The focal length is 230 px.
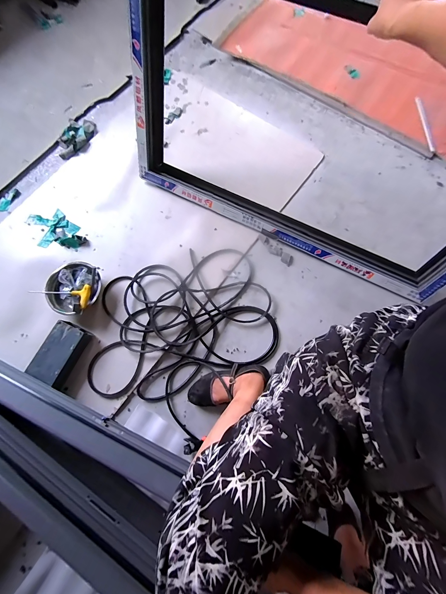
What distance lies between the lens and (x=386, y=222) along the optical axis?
880mm

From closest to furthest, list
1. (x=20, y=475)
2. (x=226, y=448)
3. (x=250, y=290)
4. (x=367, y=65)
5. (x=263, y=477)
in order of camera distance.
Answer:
(x=263, y=477)
(x=226, y=448)
(x=20, y=475)
(x=250, y=290)
(x=367, y=65)

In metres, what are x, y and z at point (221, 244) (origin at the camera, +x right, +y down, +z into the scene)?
(-0.003, -0.192, 0.859)

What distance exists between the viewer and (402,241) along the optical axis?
84.6 cm

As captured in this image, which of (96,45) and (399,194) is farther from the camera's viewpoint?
(96,45)

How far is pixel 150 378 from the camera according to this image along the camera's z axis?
75.7cm

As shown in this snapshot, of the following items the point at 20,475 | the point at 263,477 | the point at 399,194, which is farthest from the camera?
the point at 399,194

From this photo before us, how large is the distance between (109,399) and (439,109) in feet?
5.351

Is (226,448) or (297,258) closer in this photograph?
(226,448)

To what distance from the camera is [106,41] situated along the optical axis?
115.4cm

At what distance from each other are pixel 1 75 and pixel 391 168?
5.977ft

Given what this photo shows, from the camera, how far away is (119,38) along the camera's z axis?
112.3 centimetres

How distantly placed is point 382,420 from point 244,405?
309 mm

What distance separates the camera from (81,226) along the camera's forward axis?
0.890 m

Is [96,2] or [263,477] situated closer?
[263,477]

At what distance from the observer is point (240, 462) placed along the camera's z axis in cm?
33.7

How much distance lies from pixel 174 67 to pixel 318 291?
1.248 metres

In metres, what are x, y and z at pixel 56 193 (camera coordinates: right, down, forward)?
(-0.653, -0.408, 0.928)

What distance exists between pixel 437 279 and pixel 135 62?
1.100 metres

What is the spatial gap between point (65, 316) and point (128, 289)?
216 mm

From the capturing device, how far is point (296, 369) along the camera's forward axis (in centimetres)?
40.4

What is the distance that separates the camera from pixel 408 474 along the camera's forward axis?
27.8cm

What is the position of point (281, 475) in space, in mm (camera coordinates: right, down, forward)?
(77, 236, 308)
